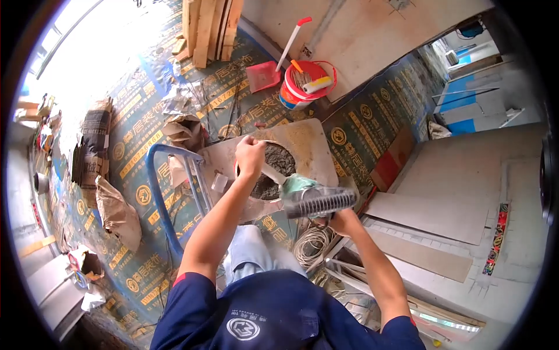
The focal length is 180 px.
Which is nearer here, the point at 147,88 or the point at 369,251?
the point at 369,251

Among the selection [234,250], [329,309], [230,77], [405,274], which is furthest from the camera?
[230,77]

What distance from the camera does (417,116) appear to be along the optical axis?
182.4cm

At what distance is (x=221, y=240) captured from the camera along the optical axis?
35.1cm

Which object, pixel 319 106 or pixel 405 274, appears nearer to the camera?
pixel 405 274

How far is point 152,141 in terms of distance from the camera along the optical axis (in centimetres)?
115.5

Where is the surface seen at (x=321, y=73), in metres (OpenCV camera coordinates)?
(0.295, -0.781, 1.141)

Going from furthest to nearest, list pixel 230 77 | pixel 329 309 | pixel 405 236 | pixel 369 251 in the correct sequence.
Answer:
pixel 230 77, pixel 405 236, pixel 369 251, pixel 329 309

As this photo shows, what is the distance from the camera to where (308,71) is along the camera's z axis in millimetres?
1104

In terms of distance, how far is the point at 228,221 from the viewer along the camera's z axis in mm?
370

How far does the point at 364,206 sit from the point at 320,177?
0.563 metres

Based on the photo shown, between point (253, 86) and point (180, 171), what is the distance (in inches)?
35.33

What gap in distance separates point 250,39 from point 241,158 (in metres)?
1.599

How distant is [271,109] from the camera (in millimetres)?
1385

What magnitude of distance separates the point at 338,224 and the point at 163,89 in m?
1.653

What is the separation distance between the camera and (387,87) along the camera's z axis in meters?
1.735

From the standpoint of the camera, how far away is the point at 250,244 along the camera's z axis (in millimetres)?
673

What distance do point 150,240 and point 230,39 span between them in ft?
5.791

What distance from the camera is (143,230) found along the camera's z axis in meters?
1.121

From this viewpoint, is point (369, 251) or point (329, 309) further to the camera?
point (369, 251)

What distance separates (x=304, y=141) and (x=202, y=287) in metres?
1.144

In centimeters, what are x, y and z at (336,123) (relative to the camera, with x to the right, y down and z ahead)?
(49.0, -49.5, 152.0)

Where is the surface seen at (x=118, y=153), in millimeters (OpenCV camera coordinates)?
(-1402, -214, 1033)
